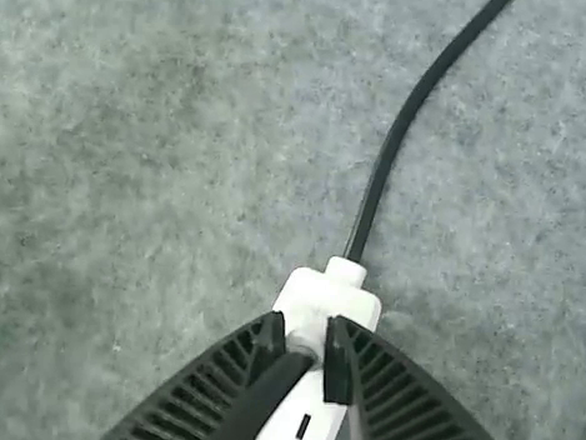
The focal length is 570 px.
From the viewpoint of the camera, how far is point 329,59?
0.190 meters

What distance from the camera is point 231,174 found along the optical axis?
0.185m

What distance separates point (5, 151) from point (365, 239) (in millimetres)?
121

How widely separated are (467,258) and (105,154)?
0.122 m

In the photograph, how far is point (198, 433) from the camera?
90 mm

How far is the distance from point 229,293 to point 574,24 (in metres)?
0.145

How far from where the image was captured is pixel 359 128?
7.28 inches

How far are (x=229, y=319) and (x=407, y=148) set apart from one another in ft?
0.258

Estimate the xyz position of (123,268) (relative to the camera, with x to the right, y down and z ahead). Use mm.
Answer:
(-53, 15, 182)

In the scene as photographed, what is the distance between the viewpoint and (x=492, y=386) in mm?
167

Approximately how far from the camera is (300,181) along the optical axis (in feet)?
0.601

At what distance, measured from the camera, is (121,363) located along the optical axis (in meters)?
0.176

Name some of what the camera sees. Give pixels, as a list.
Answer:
- white corded connector (327,293)

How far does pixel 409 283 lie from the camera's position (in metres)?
0.174

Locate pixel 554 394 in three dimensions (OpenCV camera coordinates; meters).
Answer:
(0.077, 0.052, 0.165)
